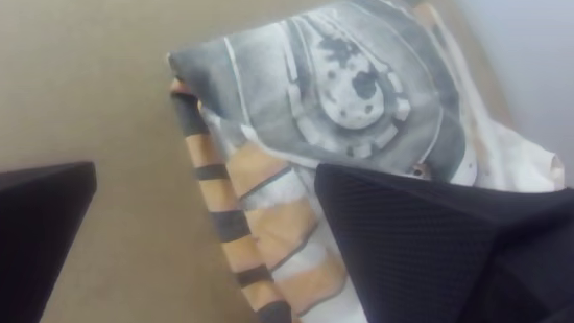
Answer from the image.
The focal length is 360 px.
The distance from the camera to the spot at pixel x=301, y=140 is 6 inches.
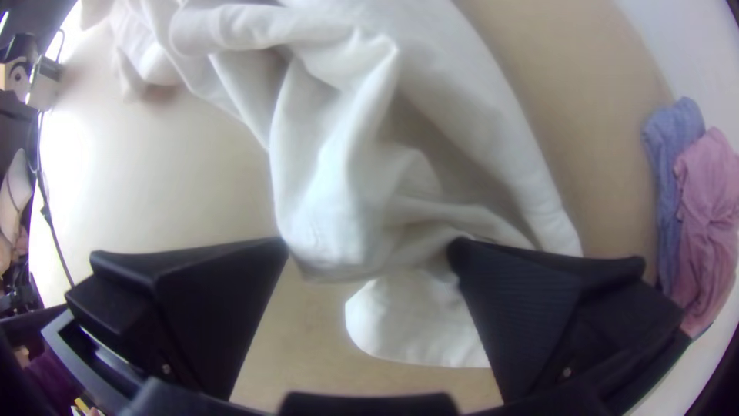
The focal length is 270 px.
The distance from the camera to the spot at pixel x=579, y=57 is 6 inches.
